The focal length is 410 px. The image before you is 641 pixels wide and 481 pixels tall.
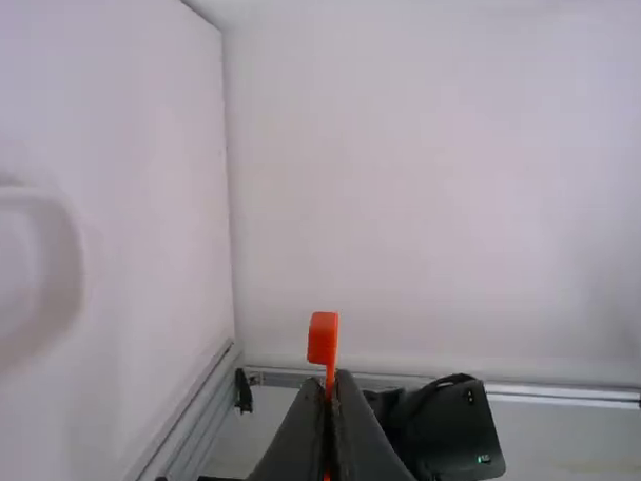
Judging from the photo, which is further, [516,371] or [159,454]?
[516,371]

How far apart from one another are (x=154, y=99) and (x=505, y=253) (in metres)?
0.747

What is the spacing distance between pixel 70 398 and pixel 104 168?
0.857ft

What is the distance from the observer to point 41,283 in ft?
1.281

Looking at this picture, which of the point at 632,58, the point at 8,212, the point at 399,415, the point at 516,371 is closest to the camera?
the point at 399,415

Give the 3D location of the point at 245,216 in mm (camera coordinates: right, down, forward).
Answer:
(-172, -54, 946)

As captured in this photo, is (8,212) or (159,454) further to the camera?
(159,454)

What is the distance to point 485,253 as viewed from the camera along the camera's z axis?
0.899 metres

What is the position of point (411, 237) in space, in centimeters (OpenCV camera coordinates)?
(20.2, -0.6, 91.1)

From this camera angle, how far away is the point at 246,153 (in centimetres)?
91.7

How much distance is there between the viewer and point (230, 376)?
2.844ft

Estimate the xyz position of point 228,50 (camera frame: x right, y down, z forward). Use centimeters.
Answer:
(-19.5, -40.3, 87.5)

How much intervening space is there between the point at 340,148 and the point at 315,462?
0.863 meters

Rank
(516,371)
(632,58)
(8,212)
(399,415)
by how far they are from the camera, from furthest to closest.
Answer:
(516,371) > (632,58) > (8,212) > (399,415)

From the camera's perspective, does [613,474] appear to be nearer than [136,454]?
No

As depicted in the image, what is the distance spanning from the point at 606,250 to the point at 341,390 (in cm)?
99.3

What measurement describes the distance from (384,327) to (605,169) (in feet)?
1.890

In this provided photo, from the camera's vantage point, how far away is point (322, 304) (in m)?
0.966

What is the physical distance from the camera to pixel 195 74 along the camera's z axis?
0.741 metres

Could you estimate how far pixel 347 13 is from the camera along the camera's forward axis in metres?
0.811

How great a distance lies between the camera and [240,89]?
889mm

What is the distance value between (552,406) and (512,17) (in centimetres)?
83.0

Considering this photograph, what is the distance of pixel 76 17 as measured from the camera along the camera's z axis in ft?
1.439
